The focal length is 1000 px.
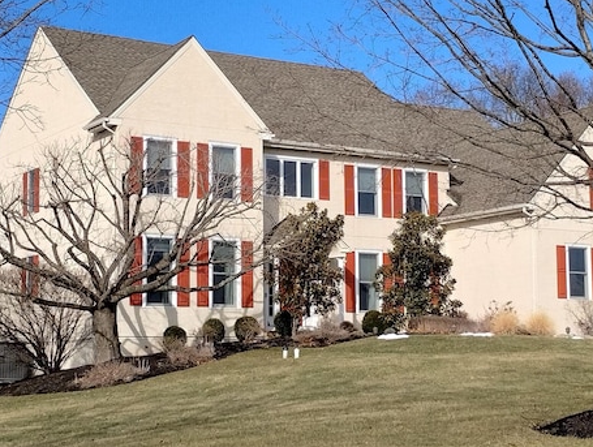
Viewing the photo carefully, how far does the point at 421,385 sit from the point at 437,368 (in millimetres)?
2226

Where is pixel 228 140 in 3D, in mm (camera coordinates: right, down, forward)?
(-1909, -2350, 28182)

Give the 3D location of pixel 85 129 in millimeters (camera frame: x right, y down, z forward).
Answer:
(-5793, -2575, 27470)

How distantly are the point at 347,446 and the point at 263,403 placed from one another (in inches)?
196

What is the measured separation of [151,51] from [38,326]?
10.7m

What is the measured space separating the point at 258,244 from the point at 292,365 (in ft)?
25.9

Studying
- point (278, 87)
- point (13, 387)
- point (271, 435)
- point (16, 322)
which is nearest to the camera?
point (271, 435)

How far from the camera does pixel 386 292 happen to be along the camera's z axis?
29.6m

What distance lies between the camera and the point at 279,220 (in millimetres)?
29644

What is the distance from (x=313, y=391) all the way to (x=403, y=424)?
13.7ft

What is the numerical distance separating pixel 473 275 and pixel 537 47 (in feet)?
64.5

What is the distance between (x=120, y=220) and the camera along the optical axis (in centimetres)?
2528

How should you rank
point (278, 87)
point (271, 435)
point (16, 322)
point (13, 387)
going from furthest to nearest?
point (278, 87)
point (16, 322)
point (13, 387)
point (271, 435)

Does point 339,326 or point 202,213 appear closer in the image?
point 202,213

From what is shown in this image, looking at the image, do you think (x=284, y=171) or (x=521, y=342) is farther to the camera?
(x=284, y=171)

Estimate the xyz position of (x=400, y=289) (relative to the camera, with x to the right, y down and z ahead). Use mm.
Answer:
(3069, 1957, 29421)

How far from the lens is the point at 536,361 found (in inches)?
774

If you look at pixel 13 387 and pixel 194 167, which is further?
pixel 194 167

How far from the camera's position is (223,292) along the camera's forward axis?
2805 cm

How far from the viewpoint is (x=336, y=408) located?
569 inches

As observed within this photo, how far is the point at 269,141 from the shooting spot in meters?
29.3

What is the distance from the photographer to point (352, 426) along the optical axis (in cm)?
1249

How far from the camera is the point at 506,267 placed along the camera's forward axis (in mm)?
29949
